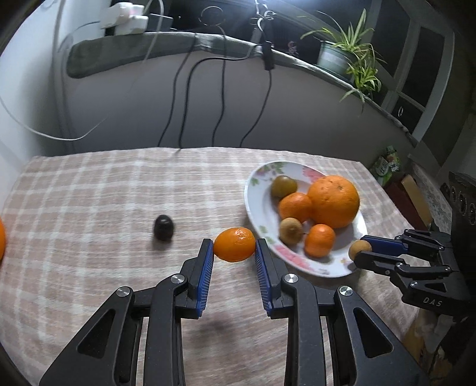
How wide is the small orange citrus seen at (233, 246) from the gripper's point of view? Measure in centimeters.
Answer: About 2.7 centimetres.
Can you tell me whether the large orange seen at (333, 194) or the small orange citrus seen at (233, 246) is closer to the camera?
Answer: The small orange citrus is nearer the lens.
Tell me how far it is between the small orange citrus seen at (233, 246) and the large orange seen at (333, 194). Measure in centimeters.
Answer: 14.6 centimetres
